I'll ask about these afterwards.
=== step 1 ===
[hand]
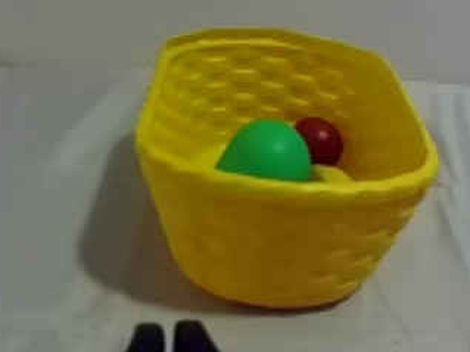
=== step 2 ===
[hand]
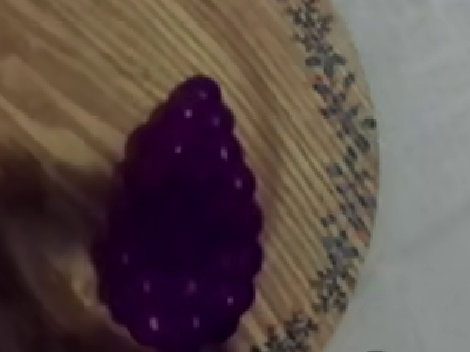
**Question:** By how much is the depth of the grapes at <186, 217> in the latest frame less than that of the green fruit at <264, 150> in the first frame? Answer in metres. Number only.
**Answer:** 0.136

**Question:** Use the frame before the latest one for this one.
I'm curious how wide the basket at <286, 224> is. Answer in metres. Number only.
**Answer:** 0.182

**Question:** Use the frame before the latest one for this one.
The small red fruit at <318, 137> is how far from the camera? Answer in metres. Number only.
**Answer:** 0.465

